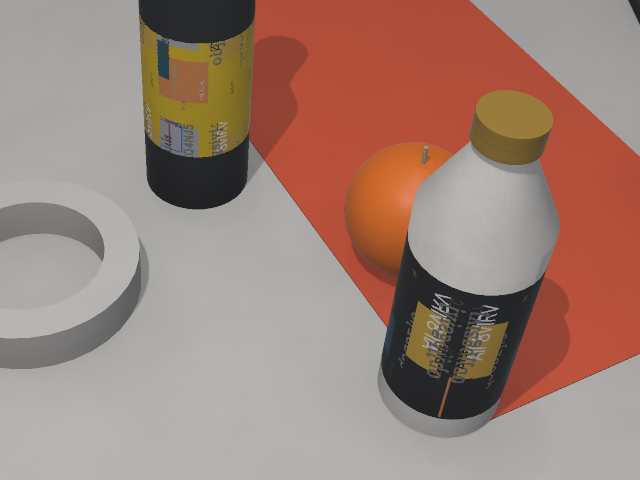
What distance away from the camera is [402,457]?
19.18 inches

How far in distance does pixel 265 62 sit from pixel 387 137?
4.23 inches

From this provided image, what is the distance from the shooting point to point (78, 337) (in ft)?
1.647

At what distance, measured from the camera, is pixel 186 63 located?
520 mm

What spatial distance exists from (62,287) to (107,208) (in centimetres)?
4.9

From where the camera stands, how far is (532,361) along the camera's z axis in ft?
1.752

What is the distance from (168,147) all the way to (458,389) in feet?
0.694

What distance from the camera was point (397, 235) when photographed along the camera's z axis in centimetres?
52.3

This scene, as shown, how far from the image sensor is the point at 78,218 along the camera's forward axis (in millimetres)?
553

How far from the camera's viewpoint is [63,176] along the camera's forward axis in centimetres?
60.3

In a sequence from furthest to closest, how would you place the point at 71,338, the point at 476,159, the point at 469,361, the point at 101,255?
the point at 101,255 > the point at 71,338 > the point at 469,361 > the point at 476,159

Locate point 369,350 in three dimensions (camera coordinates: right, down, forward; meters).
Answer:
(0.026, 0.057, 0.531)

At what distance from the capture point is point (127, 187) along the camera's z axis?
0.601m

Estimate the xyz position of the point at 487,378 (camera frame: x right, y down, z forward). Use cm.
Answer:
(7.6, 6.3, 46.7)

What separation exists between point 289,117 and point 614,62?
9.77 inches

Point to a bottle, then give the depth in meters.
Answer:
(471, 271), 0.414 meters

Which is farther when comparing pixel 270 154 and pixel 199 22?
pixel 270 154

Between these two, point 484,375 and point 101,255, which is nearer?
point 484,375
